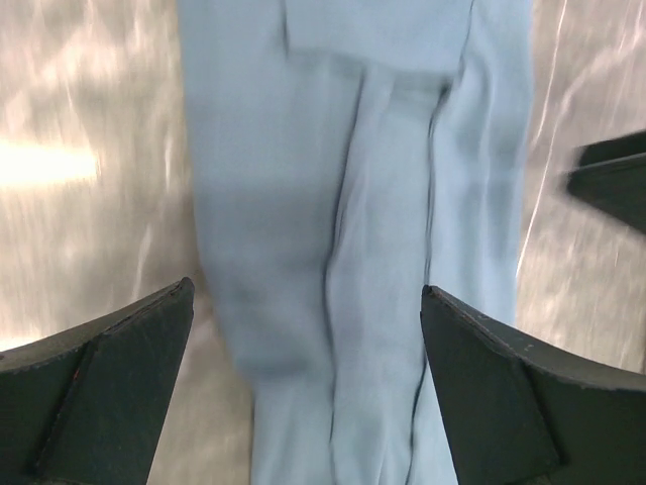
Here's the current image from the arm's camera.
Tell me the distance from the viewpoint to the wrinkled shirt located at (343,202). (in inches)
10.0 inches.
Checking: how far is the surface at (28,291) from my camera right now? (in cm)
18.0 centimetres.
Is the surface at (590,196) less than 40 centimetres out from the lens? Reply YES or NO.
YES.
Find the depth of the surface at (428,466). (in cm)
31.8 centimetres.
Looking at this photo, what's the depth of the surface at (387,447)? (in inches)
11.6 inches.
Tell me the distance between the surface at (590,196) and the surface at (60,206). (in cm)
25.5 centimetres.
